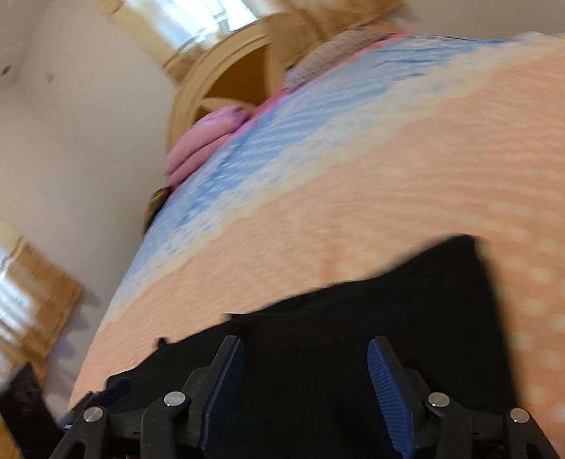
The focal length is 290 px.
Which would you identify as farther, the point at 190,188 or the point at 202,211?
the point at 190,188

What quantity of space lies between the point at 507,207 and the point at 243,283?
0.281m

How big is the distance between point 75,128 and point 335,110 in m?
2.409

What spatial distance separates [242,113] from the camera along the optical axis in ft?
5.455

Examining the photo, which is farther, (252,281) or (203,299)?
(203,299)

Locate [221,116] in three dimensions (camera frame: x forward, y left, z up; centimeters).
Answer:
(156.3, 35.8, 66.0)

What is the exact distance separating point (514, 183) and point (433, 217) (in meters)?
0.068

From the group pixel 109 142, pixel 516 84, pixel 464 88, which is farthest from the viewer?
pixel 109 142

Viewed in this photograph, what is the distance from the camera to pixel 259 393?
0.598 ft

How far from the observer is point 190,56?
5.390ft

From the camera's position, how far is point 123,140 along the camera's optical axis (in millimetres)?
2038

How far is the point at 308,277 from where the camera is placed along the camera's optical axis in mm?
255

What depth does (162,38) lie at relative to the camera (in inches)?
60.44

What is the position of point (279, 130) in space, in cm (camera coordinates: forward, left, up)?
(86.9, 1.2, 30.9)

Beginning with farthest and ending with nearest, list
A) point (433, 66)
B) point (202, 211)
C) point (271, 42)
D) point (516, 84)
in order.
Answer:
point (271, 42)
point (202, 211)
point (433, 66)
point (516, 84)

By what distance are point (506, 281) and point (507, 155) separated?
114 mm

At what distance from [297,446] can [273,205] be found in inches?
14.37

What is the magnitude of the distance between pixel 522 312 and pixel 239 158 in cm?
94.4

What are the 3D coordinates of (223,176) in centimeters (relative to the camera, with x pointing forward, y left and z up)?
(94.6, 19.7, 17.9)

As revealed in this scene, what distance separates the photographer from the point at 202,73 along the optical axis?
1689 millimetres

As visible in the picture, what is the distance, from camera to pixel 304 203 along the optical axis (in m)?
0.384

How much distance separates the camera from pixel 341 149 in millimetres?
451

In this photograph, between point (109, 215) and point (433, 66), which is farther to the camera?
point (109, 215)
